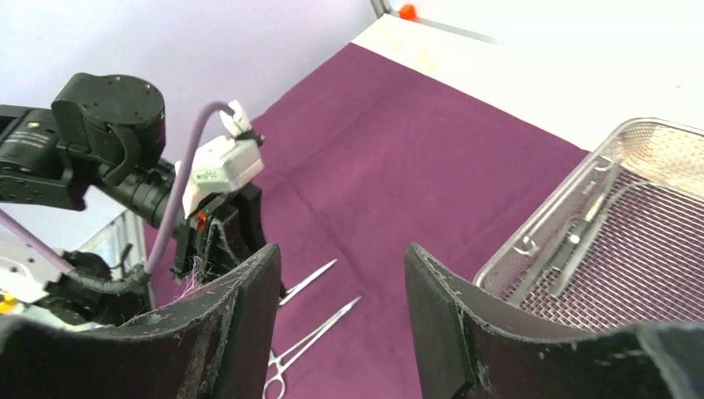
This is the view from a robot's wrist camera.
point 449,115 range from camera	54.9 centimeters
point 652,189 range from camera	36.3 centimeters
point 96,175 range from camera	31.1 centimeters
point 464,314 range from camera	7.8 centimeters
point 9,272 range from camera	44.5 centimeters
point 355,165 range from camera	57.3 centimeters
